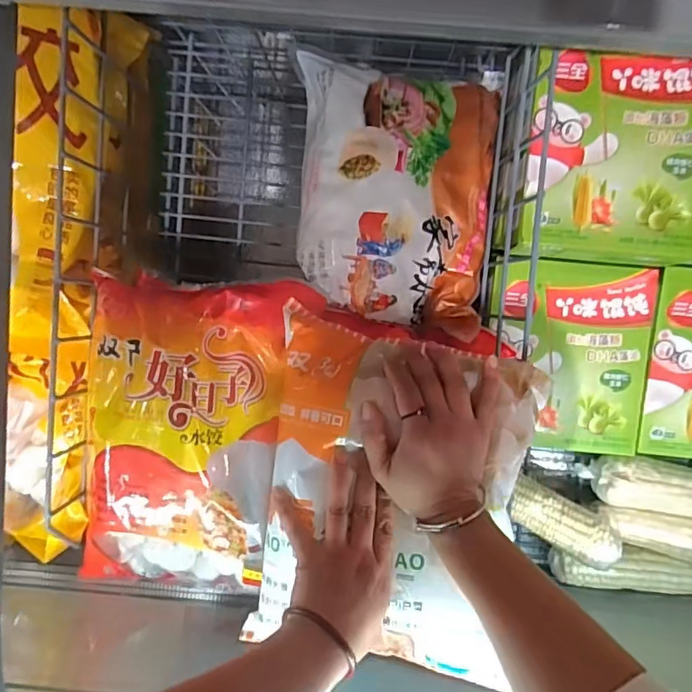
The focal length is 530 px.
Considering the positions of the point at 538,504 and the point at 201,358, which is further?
the point at 538,504

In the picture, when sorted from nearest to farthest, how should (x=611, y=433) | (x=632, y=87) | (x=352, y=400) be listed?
1. (x=352, y=400)
2. (x=632, y=87)
3. (x=611, y=433)

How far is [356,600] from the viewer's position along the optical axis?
0.409m

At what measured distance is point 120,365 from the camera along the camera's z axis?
49.6 centimetres

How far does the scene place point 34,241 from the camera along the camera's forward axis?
20.05 inches

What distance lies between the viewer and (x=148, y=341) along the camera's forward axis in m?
0.482

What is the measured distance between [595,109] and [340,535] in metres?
0.452

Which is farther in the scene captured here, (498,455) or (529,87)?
(529,87)

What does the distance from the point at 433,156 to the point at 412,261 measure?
10.6 centimetres

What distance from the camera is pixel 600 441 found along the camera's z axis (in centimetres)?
58.6

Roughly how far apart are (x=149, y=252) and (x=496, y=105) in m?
0.453

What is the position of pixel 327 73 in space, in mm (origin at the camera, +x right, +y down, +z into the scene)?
(-19, -290, 563)

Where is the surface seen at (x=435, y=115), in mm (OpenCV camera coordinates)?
(91, -235, 538)

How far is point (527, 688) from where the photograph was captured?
330 millimetres

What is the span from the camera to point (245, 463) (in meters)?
0.488

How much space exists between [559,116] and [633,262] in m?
0.161

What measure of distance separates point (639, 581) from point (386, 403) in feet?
1.375

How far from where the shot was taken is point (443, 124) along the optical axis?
1.767 ft

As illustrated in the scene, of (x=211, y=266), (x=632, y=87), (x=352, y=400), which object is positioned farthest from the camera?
(x=211, y=266)

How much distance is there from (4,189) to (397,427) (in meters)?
0.306

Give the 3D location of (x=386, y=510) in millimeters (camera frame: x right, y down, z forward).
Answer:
(35, 139, 447)

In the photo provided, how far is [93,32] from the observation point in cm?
50.0

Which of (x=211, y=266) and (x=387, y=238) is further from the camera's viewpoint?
(x=211, y=266)
